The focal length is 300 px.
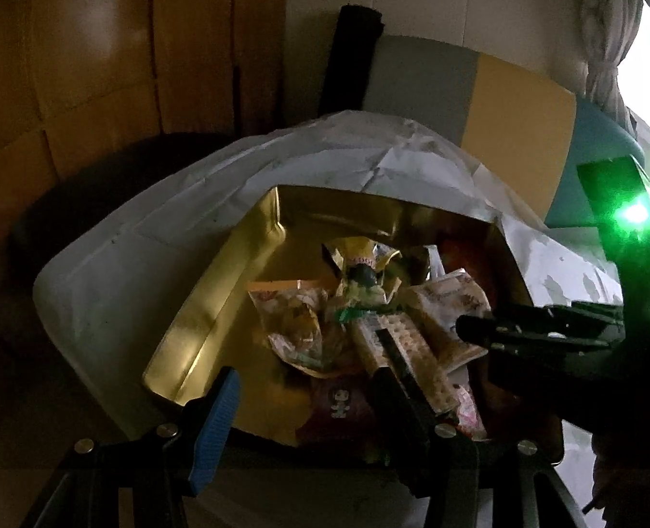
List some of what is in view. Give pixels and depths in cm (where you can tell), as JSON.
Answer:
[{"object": "cracker pack", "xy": [403, 346], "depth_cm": 19.1}, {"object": "clear orange-edged packet", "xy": [293, 322]}, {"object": "gold tray", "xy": [196, 342], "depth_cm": 21.0}]

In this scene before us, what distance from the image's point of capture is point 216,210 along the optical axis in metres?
0.380

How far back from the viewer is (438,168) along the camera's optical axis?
24.13 inches

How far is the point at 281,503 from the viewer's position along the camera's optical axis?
14.2cm

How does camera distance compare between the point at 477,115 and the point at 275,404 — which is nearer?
the point at 275,404

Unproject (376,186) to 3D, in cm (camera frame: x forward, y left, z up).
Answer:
(46.2, -8.2, 12.5)

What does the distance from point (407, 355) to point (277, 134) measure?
64.5 cm

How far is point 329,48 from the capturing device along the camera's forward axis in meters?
1.108

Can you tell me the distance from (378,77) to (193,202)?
0.875m

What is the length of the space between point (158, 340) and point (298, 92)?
1405 millimetres

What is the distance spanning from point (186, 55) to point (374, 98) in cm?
66.6

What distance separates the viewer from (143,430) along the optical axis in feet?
0.535

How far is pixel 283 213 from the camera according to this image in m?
0.358

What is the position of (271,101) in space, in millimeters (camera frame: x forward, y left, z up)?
(1256, 240, 785)

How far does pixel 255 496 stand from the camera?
0.143 metres

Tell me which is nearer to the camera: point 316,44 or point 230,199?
point 230,199

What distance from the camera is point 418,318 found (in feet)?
0.708

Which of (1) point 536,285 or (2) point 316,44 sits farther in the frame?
(2) point 316,44
